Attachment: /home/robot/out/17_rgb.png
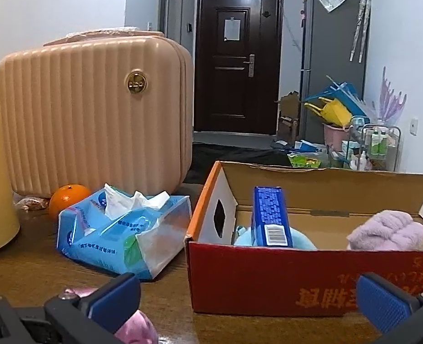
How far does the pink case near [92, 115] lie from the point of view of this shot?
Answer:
43.4 cm
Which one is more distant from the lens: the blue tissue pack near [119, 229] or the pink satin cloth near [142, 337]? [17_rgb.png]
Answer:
the blue tissue pack
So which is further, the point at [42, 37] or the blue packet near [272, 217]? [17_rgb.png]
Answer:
the point at [42, 37]
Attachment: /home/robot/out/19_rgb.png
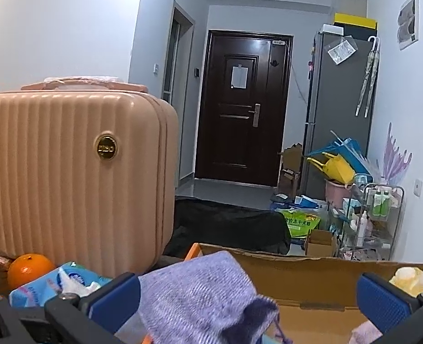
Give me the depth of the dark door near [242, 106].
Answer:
463.0 cm
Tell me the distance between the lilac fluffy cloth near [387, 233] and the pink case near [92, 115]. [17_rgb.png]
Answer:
38.2 cm
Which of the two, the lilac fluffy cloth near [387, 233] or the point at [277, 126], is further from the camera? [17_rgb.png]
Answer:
the point at [277, 126]
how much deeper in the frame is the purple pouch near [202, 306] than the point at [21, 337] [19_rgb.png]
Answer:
13.2 cm
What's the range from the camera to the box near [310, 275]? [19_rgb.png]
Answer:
38.2 cm
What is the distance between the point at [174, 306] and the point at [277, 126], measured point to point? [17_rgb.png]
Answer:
443.2 cm
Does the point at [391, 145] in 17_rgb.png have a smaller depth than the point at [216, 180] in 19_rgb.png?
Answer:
yes
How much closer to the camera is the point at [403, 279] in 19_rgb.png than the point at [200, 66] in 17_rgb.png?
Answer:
441.0 cm
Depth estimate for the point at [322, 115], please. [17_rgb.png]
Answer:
259.8 cm
